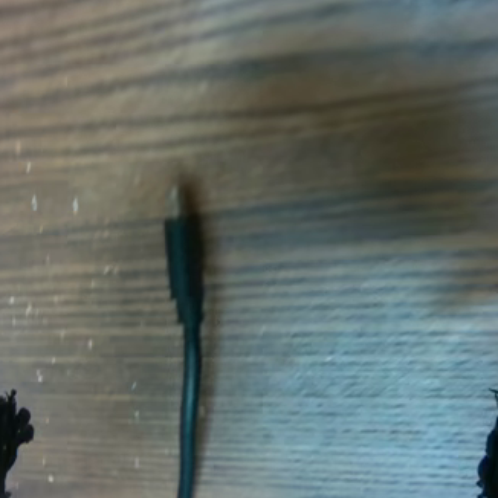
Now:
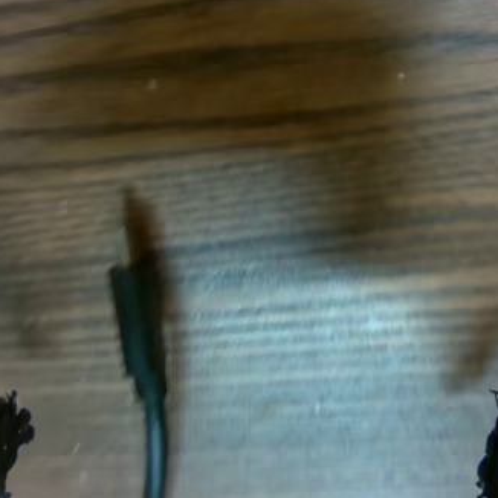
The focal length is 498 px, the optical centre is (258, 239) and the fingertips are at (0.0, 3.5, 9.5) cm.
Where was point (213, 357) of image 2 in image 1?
[242, 307]
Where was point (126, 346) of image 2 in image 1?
[172, 275]
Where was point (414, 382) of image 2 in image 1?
[410, 339]
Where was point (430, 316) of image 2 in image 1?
[419, 277]
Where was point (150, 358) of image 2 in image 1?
[190, 285]
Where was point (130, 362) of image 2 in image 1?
[175, 288]
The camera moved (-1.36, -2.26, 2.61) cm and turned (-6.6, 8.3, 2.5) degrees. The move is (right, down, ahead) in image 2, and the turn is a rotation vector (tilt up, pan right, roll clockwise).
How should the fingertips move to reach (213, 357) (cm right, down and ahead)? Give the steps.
Same point in image 1: (242, 307)
Lens distortion: small
Without the rotation = (242, 307) rotated by (6.6, -8.3, -2.5) degrees = (171, 252)
Parallax in y = 252 - 357 = -105 px
Pixels from centre = 252 - 239 = 13 px
Depth = (focal length * move down - pixels from centre * move ahead) / parallax = (498 * (-2.26) - 13 * 2.61) / (-105) = (-1125.48 - 33.93) / (-105) = -1159.41 / (-105) = 11.0 cm
Right of the camera = (x - centre x) * depth / focal length = (213 - 258) * 11.0 / 498 = -1.0 cm
Down from the camera = (y - centre y) * depth / focal length = (357 - 239) * 11.0 / 498 = 2.6 cm
Offset = (right, down, depth) - fingertips = (-1.0, 2.6, 11.0) - (0.0, 3.5, 9.5) = (-1.0, -0.9, 1.5) cm
Between the fingers? no
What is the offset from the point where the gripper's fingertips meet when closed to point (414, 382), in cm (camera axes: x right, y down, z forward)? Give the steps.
Same point in image 1: (410, 339)
Lens distortion: small
Without the rotation = (410, 339) rotated by (6.6, -8.3, -2.5) degrees = (335, 273)
Parallax in y = 273 - 382 = -109 px
Pixels from centre = 273 - 239 = 34 px
Depth = (focal length * move down - pixels from centre * move ahead) / parallax = (498 * (-2.26) - 34 * 2.61) / (-109) = (-1125.48 - 88.74) / (-109) = -1214.22 / (-109) = 11.1 cm
Right of the camera = (x - centre x) * depth / focal length = (414 - 258) * 11.1 / 498 = 3.5 cm
Down from the camera = (y - centre y) * depth / focal length = (382 - 239) * 11.1 / 498 = 3.2 cm
Offset = (right, down, depth) - fingertips = (3.5, 3.2, 11.1) - (0.0, 3.5, 9.5) = (3.5, -0.3, 1.6) cm
Between the fingers? no
